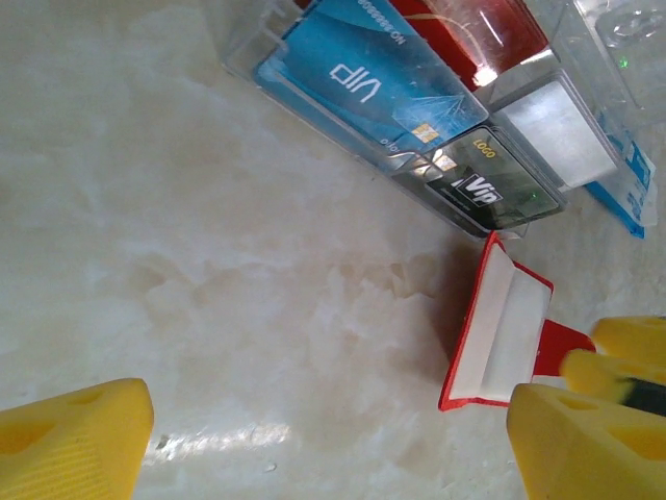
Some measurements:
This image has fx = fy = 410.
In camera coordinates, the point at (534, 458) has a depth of 83mm.
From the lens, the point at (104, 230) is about 143mm away.
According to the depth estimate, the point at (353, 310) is 216mm from the camera.
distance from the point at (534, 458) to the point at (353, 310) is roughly 137mm
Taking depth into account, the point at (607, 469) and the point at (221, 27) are 178mm apart.
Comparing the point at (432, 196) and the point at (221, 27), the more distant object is the point at (432, 196).
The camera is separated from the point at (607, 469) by 63mm.
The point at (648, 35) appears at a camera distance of 195mm.
